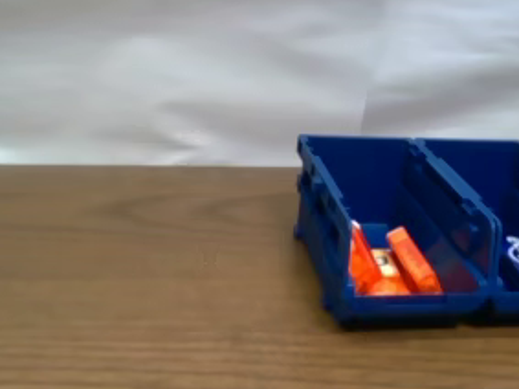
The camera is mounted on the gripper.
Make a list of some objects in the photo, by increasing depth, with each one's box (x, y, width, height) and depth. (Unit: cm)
1. orange snack package: [387, 226, 55, 68]; 42.2 cm
2. orange snack package: [348, 222, 33, 72]; 42.2 cm
3. blue plastic bin: [295, 136, 200, 189]; 51.3 cm

